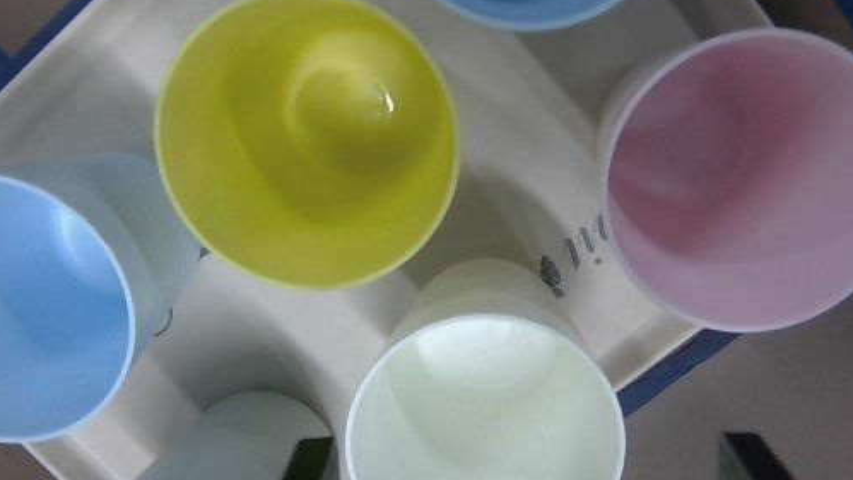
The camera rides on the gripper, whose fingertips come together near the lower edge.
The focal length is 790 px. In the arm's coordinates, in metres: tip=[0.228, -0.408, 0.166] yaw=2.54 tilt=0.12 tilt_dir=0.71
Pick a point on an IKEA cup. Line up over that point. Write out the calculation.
IKEA cup: pixel (484, 427)
Spot straight below the gripper: (513, 310)
Error right in the image ~ -0.010 m
Error up in the image ~ -0.060 m
Image right, in the arm's axes = (cos(yaw), sin(yaw)) = (cos(2.54), sin(2.54)) = (-0.824, 0.566)
Image up, in the arm's axes = (-sin(yaw), cos(yaw)) = (-0.566, -0.824)
Move = error right * image right + error up * image up = -0.010 * (-0.824, 0.566) + (-0.060) * (-0.566, -0.824) = (0.042, 0.044) m
Target = tip + move = (0.228, -0.408) + (0.042, 0.044) = (0.270, -0.364) m
Distance to move = sqrt(0.042**2 + 0.044**2) = 0.061 m
Lined up before the move (within 0.02 m)? 0.061 >= 0.02, so no
